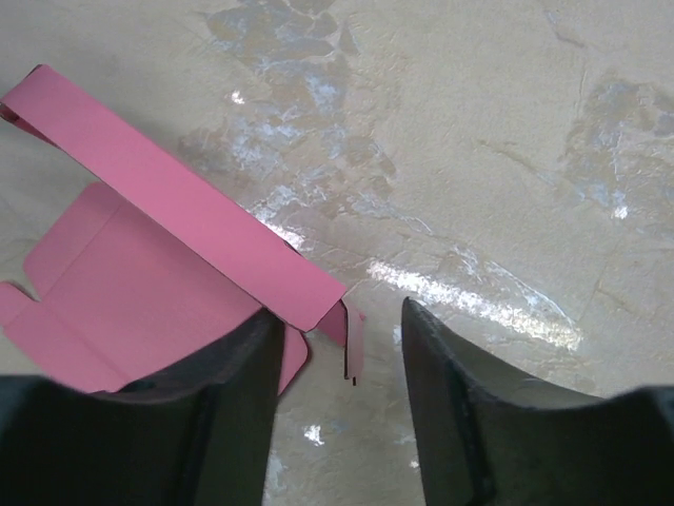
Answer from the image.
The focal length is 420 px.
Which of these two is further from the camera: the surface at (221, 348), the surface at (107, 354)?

surface at (107, 354)

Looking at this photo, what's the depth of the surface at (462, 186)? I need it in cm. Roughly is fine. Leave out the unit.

22

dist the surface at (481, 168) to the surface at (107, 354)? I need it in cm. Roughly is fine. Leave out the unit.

22

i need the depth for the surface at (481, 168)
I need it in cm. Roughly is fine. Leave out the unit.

22

